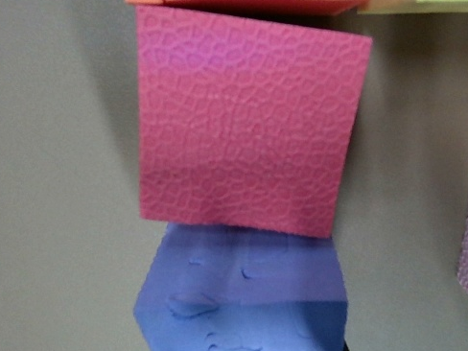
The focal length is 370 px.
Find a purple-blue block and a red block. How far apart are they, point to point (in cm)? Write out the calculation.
Purple-blue block: pixel (244, 334), depth ≈ 11.3 cm
Red block: pixel (244, 131), depth ≈ 10.3 cm
Difference in the image plane ≈ 5.9 cm
Depth difference = 11.3 − 10.3 = 1.0 cm
Straight-line distance = √(difference in the image plane² + depth difference²) = √(5.9² + 1.0²) = 6.0 cm
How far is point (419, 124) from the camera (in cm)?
16.3
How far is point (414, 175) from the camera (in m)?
0.173
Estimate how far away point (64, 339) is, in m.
0.207
